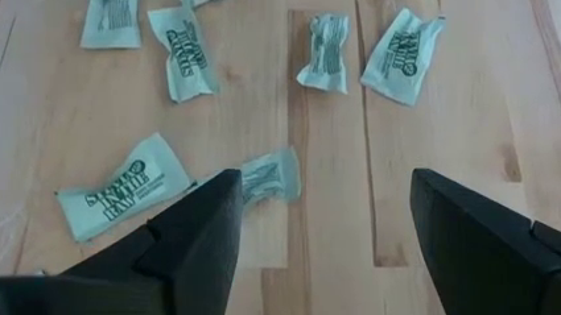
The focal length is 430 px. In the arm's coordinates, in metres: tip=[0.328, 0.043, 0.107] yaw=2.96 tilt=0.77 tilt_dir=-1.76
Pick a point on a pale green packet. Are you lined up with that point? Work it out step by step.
Pale green packet: at (399, 61)
Where the gripper would land, going straight down: (315, 247)
Offset right in the image ≈ 0.051 m
Offset up in the image ≈ 0.106 m
Image right, in the arm's axes = (cos(yaw), sin(yaw)) = (cos(2.96), sin(2.96)) = (-0.984, 0.181)
Image up, in the arm's axes = (-sin(yaw), cos(yaw)) = (-0.181, -0.984)
Move = offset right × image right + offset up × image up = 0.051 × (-0.984, 0.181) + 0.106 × (-0.181, -0.984) = (-0.069, -0.095) m
New position = tip + move = (0.328, 0.043) + (-0.069, -0.095) = (0.259, -0.052) m
Length of the move = √((-0.069)² + (-0.095)²) = 0.117 m
Lined up (within 0.02 m)? 0.117 ≥ 0.02, so no
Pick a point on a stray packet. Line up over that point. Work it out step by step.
Stray packet: at (111, 29)
Where the gripper would land, going straight down: (315, 247)
Offset right in the image ≈ -0.120 m
Offset up in the image ≈ 0.123 m
Image right, in the arm's axes = (cos(yaw), sin(yaw)) = (cos(2.96), sin(2.96)) = (-0.984, 0.181)
Image up, in the arm's axes = (-sin(yaw), cos(yaw)) = (-0.181, -0.984)
Move = offset right × image right + offset up × image up = -0.120 × (-0.984, 0.181) + 0.123 × (-0.181, -0.984) = (0.096, -0.143) m
New position = tip + move = (0.328, 0.043) + (0.096, -0.143) = (0.424, -0.100) m
Length of the move = √(0.096² + (-0.143)²) = 0.172 m
Lined up already (within 0.02 m)? 0.172 ≥ 0.02, so no
